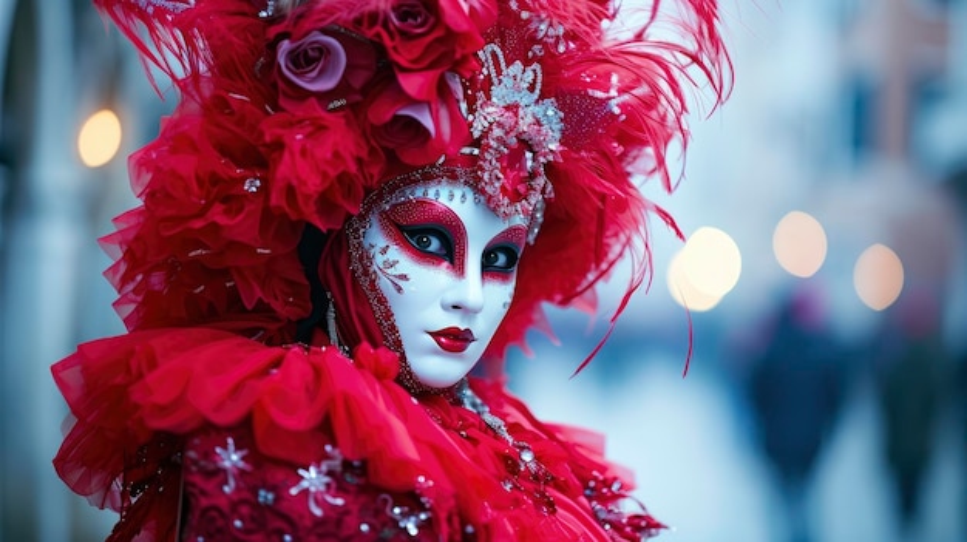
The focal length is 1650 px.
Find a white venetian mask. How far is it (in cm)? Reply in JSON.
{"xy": [439, 275], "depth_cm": 160.9}
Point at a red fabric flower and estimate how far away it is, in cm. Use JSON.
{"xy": [318, 165], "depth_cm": 151.8}
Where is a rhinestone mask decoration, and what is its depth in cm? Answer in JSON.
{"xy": [515, 136], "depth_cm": 163.6}
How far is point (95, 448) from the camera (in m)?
1.591
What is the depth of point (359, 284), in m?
1.628
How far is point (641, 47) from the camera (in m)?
1.730
